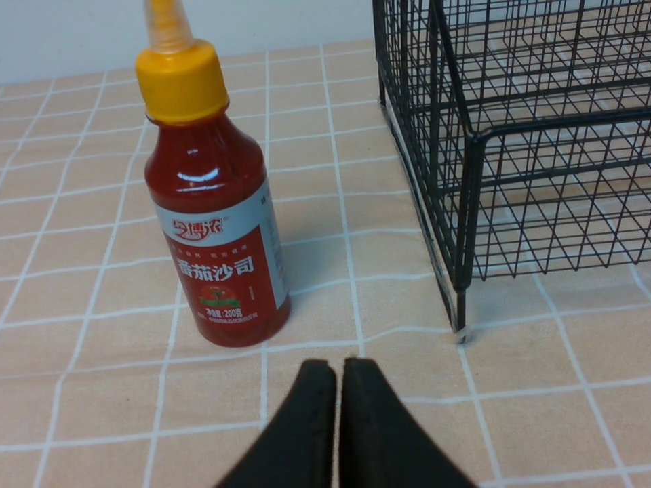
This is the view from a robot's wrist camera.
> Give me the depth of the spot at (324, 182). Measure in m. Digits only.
0.405
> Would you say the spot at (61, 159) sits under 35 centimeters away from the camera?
nope
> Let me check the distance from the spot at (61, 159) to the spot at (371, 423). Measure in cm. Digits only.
43.1
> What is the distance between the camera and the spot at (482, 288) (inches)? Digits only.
12.6
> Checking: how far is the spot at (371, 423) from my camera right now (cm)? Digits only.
8.9
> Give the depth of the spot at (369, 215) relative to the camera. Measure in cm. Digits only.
37.4
